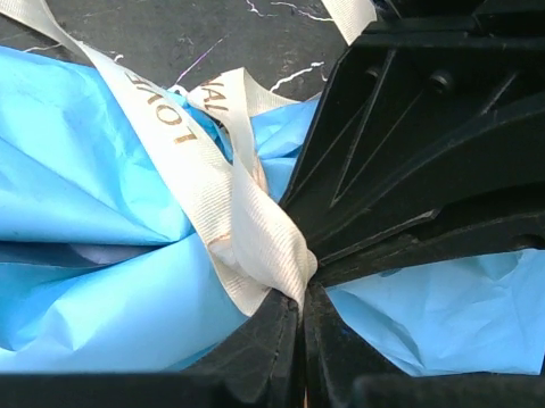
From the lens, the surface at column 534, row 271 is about 185 millimeters away.
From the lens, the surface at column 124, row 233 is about 150 millimeters away.
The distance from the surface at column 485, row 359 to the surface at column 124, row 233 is 151 millimeters.
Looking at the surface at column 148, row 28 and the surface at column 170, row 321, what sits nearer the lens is the surface at column 170, row 321.
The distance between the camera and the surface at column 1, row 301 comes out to 140 millimeters.
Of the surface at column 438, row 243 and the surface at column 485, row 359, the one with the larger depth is the surface at column 485, row 359.
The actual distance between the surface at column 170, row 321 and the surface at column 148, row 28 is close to 144 millimeters.
